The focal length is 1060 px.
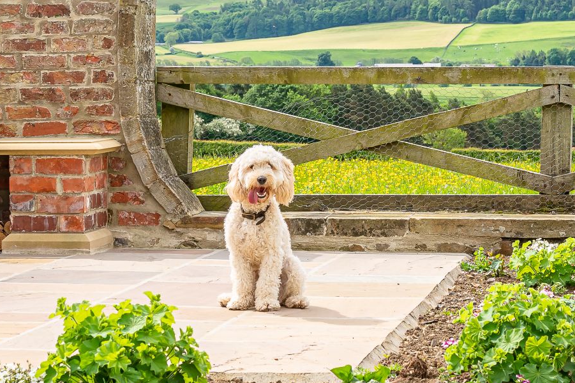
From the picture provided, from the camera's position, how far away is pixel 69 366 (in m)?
4.06

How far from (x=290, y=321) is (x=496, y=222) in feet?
9.10

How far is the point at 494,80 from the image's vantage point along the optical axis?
7894mm

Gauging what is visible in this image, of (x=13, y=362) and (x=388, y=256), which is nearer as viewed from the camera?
(x=13, y=362)

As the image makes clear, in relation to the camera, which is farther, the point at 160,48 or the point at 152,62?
the point at 160,48

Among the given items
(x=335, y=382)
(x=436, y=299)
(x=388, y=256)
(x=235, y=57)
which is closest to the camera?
(x=335, y=382)

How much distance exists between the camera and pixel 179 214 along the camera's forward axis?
8.07 m

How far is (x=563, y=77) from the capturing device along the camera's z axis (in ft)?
25.4

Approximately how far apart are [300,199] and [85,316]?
14.4 ft

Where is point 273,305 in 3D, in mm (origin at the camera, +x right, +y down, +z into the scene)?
(-72, 597, 5638)

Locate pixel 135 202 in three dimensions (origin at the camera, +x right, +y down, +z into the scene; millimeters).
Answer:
(-1152, 80, 8162)

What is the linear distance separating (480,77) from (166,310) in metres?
4.40

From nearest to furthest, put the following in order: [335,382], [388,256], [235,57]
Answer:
[335,382], [388,256], [235,57]

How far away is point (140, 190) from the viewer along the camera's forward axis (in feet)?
26.7

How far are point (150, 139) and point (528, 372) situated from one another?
4655mm

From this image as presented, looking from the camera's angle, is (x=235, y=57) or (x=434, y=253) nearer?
(x=434, y=253)

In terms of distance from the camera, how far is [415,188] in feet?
27.6

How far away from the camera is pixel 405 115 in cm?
814

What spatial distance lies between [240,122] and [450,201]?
1786 millimetres

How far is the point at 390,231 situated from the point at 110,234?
2.13 metres

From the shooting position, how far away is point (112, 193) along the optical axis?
8.22 meters

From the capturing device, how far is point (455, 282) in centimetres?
665

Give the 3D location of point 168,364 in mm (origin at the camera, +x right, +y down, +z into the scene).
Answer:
(-451, 657, 4120)
